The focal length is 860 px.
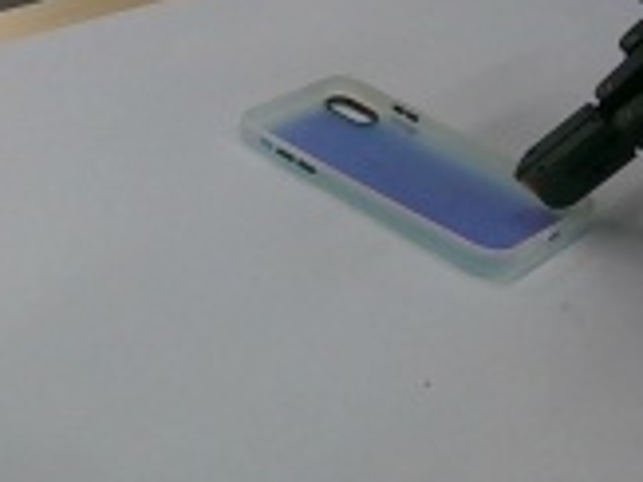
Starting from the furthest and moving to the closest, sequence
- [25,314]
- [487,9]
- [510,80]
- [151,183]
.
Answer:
[487,9]
[510,80]
[151,183]
[25,314]

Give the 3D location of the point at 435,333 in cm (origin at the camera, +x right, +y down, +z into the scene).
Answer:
(3.7, 3.1, 29.3)

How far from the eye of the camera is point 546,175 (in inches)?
13.70

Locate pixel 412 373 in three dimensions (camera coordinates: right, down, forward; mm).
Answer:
(28, 42, 274)

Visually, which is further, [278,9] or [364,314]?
[278,9]

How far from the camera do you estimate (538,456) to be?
251 millimetres

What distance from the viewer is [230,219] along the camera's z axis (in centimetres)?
33.7

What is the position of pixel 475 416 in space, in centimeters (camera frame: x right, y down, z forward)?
(4.5, 5.2, 26.1)

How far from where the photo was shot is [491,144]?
0.415 meters

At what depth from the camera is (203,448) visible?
0.774ft

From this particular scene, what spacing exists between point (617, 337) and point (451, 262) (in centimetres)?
6.3

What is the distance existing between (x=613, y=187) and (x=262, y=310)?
0.185m

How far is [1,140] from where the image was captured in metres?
0.371

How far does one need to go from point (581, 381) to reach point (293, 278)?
0.101 metres

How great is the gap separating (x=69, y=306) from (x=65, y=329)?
13 mm

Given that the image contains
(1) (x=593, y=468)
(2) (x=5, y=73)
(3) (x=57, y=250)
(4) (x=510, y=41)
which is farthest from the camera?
(4) (x=510, y=41)

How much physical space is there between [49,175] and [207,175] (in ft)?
0.218

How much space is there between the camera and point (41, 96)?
0.413m

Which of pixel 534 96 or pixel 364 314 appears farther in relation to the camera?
pixel 534 96

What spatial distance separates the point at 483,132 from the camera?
42.6 cm

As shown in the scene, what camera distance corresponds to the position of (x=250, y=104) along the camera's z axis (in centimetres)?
42.7

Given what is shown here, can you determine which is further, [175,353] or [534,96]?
[534,96]

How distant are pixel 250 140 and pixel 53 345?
0.531ft
